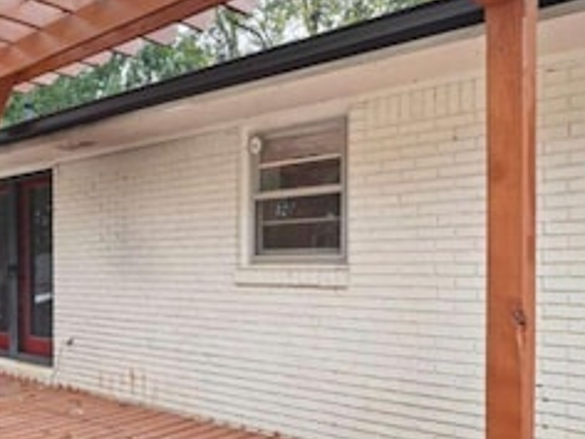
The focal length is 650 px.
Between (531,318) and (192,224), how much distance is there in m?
3.18

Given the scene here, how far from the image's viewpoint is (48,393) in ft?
18.8

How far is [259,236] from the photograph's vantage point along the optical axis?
5005mm

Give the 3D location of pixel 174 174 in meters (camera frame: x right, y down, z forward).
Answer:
(-1.03, -0.37, 5.45)

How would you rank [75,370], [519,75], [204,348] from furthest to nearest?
[75,370] > [204,348] > [519,75]

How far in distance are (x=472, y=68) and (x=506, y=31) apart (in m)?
1.44

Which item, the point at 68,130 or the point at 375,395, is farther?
the point at 68,130

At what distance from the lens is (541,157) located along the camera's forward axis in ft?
12.5

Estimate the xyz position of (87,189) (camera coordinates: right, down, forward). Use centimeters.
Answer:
(-201, -29, 608)

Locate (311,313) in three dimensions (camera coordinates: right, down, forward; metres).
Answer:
(0.09, 0.66, 4.60)

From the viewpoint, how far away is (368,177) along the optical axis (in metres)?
4.43

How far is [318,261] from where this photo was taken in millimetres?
4634

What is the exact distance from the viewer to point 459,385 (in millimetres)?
3987

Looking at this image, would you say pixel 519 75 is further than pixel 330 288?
No

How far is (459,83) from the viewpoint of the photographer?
163 inches

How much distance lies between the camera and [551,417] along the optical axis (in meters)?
3.71

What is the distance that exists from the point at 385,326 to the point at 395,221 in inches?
25.6

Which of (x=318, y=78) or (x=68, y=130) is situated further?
(x=68, y=130)

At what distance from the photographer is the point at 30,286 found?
6.76 meters

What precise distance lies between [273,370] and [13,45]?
2911mm

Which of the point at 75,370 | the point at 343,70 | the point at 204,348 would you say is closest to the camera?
the point at 343,70

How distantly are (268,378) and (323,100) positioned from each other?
1.98m

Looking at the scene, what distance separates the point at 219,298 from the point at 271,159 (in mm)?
1138
